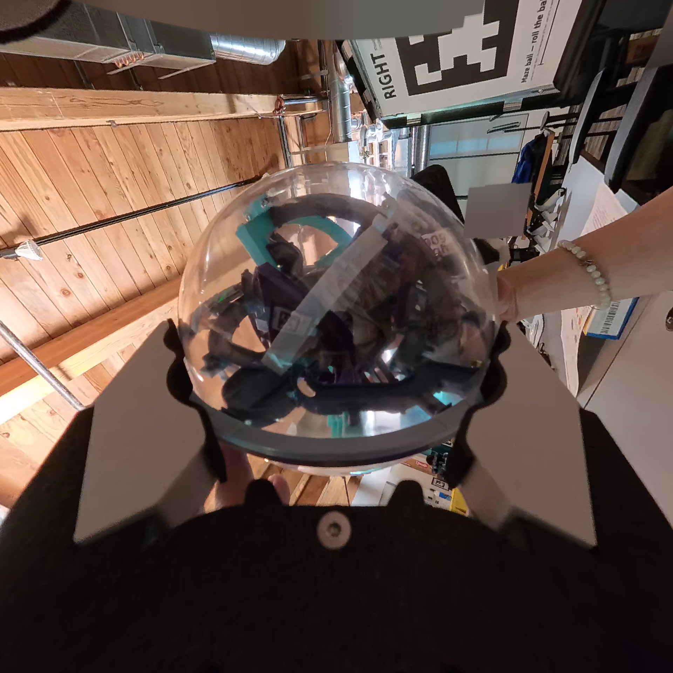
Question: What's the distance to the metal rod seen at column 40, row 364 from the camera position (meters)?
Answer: 1.448 meters

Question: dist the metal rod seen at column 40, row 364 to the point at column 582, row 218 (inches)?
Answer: 95.0 inches

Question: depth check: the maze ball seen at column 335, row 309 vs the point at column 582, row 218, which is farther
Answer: the point at column 582, row 218

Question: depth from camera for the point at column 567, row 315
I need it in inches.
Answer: 26.7 inches

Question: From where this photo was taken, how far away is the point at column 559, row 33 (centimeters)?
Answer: 36.6 centimeters

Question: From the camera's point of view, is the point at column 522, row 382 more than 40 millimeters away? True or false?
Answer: true

